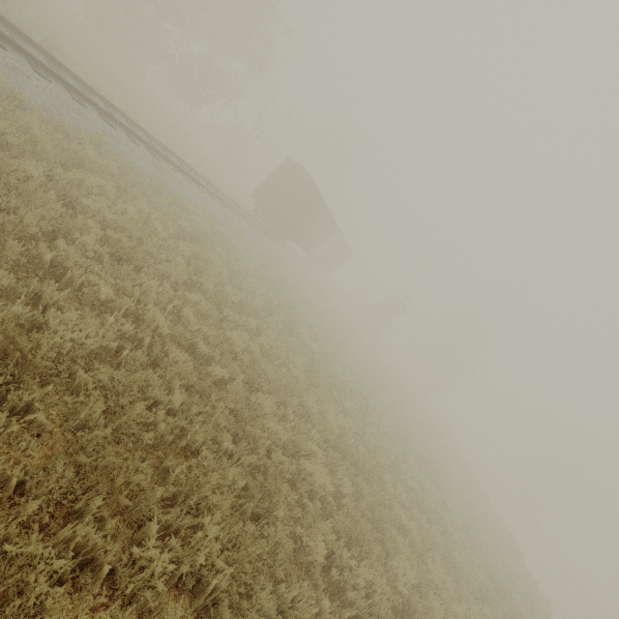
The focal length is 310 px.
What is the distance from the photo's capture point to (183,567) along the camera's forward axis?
3193mm

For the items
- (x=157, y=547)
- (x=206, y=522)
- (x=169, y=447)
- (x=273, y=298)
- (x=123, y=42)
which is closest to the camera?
(x=157, y=547)

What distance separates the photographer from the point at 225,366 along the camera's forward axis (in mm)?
6172

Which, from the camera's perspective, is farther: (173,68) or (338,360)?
(173,68)

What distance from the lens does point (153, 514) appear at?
11.2ft

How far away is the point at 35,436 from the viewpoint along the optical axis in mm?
3188

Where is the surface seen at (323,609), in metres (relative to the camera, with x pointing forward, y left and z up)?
(4.37, -0.20, -4.24)

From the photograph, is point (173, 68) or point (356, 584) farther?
point (173, 68)

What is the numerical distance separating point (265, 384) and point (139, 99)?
889 inches

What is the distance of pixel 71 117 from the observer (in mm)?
8391

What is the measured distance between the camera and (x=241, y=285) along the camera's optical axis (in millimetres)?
11000

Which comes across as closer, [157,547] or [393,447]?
[157,547]

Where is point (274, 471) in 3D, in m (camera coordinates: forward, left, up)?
(5.50, 0.63, -2.88)

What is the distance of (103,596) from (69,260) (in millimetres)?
4300

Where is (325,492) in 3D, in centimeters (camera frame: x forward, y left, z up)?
(618, -32, -366)

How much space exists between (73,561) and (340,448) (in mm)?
6147

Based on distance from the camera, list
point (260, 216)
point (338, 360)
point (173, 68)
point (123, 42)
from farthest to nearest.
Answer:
point (173, 68) → point (123, 42) → point (260, 216) → point (338, 360)

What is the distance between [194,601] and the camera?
10.8ft

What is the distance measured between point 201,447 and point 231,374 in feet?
5.83

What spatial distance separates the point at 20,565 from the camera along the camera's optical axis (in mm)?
2504

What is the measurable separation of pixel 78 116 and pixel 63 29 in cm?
1201

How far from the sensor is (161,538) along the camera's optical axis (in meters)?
3.50
